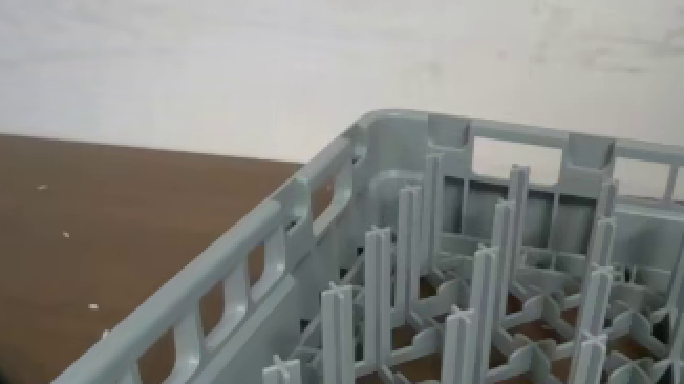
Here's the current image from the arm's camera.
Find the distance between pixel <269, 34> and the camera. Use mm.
618

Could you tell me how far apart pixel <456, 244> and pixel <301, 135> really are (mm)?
224

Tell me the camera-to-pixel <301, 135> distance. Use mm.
646

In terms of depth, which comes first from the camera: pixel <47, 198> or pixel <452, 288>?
pixel <452, 288>

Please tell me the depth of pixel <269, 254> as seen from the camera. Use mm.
347

